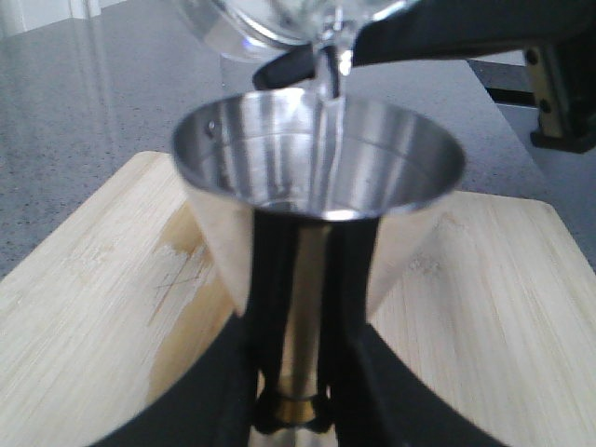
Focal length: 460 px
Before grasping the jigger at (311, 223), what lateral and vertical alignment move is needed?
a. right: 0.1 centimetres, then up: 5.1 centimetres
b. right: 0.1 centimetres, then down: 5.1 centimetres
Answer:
a. right: 0.1 centimetres, then up: 5.1 centimetres
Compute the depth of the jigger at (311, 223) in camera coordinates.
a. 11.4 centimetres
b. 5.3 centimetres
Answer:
b. 5.3 centimetres
